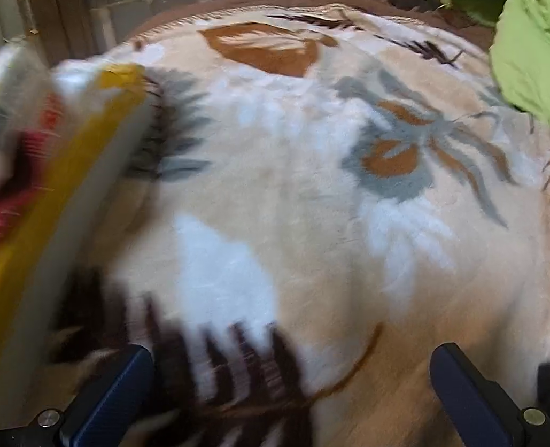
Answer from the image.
I need to know: is the surface at [172, 376] over 20 centimeters from the camera? No.
How far are the surface at [171, 182] and the surface at [370, 156] from each other? Tell me briefly. Close to 10.6 centimeters.
camera distance: the surface at [171, 182] less than the surface at [177, 58]? Yes.
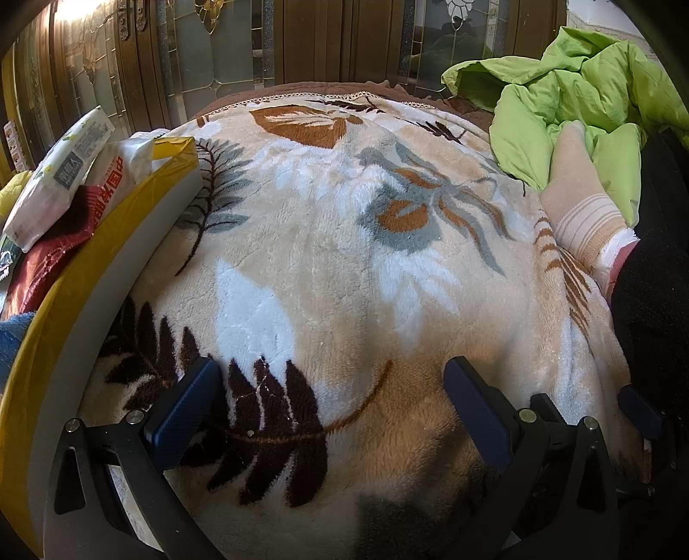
I need to know: is the surface at [491, 399] over 3.7 centimeters from the camera? Yes.
How far are the surface at [491, 399] and the surface at [338, 194] from each other? Tell me briefly. Close to 14.0 centimeters.
camera distance: the surface at [517, 348] less than the surface at [156, 257]? Yes.
